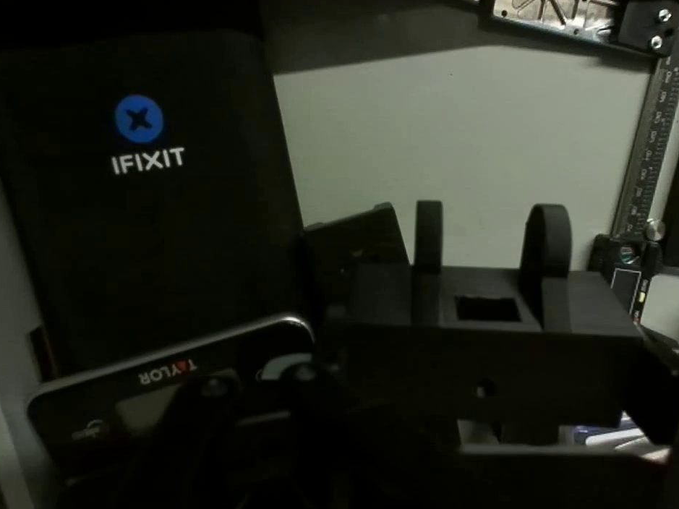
[request] Estimate the camera's range to the digital caliper @ x=651, y=145. [metres]
[reply] about 0.27 metres
[request] Compute the depth of the black case @ x=148, y=232 in camera coordinates. [metres]
[reply] about 0.27 metres
[request] Find the distance between the spot at x=445, y=283 and the camera. [metres]
[reply] about 0.15 metres
[request] camera to the spot at x=38, y=207 distance pls
[metres]
[reply] about 0.26 metres
